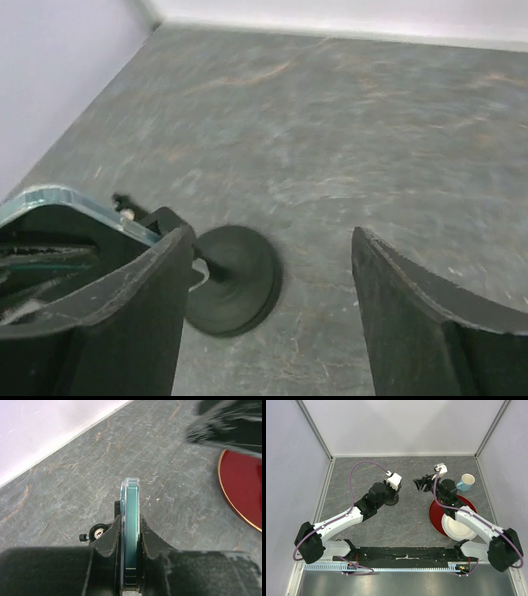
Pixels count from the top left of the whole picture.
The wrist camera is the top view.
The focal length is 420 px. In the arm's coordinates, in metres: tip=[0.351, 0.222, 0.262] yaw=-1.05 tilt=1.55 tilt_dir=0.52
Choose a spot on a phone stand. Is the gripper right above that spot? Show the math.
Phone stand: pixel (235, 291)
Spot straight below the gripper: (376, 390)
Gap right in the picture ≈ -0.120 m
Gap up in the picture ≈ 0.095 m
Picture right, in the arm's axes = (cos(yaw), sin(yaw)) = (cos(-1.05), sin(-1.05)) = (0.498, -0.867)
Picture up, in the arm's axes = (-sin(yaw), cos(yaw)) = (0.867, 0.498)
Move = gap right × picture right + gap up × picture up = -0.120 × (0.498, -0.867) + 0.095 × (0.867, 0.498) = (0.023, 0.151) m
New position = tip + move = (0.351, 0.222) + (0.023, 0.151) = (0.374, 0.373) m
Distance to move = √(0.023² + 0.151²) = 0.153 m
Lined up (within 0.02 m)? 0.153 ≥ 0.02, so no
